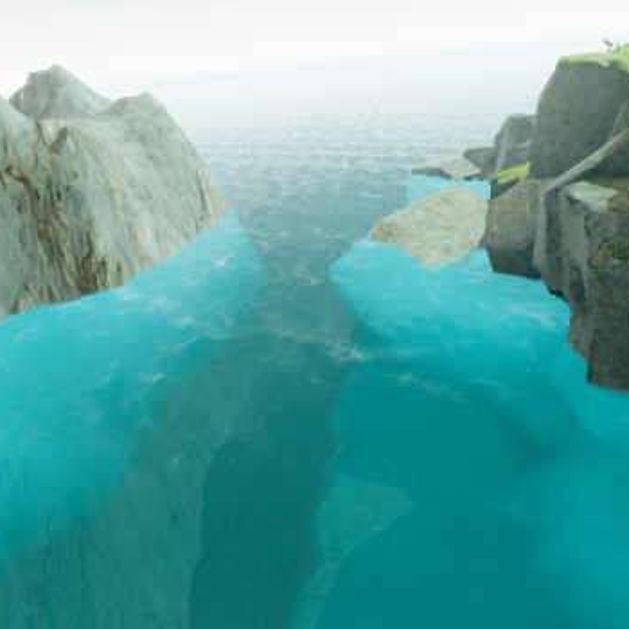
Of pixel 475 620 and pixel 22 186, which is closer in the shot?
pixel 475 620

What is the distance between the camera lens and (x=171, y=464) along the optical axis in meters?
20.9

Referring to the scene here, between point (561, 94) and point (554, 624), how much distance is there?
16997mm

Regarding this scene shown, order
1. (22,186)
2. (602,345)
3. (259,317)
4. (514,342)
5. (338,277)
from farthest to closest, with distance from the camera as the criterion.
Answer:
(259,317), (338,277), (22,186), (514,342), (602,345)

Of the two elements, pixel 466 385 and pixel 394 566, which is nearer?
pixel 394 566

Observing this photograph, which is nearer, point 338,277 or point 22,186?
point 22,186

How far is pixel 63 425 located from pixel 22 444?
195 centimetres

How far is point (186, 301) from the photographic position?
24612mm

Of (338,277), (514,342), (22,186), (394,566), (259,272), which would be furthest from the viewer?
(259,272)

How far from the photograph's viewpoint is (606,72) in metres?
19.7

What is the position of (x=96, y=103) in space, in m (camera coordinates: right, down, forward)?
(-14.75, -14.30, 36.55)

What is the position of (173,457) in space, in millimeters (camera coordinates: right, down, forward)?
(-5025, 4855, 21152)

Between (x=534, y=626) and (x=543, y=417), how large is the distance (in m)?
6.05

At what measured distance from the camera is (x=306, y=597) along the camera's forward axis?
14.3 m

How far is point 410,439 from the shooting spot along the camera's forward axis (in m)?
18.5

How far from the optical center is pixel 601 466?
14.4m

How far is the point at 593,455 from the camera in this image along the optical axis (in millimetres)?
15167

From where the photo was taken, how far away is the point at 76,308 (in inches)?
824

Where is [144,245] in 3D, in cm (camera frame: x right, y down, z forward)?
(-691, -291, 2291)

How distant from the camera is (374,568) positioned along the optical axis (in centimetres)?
1449

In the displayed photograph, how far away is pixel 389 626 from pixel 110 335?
13.6 meters

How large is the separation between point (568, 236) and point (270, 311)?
61.6ft

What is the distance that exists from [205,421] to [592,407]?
14668mm
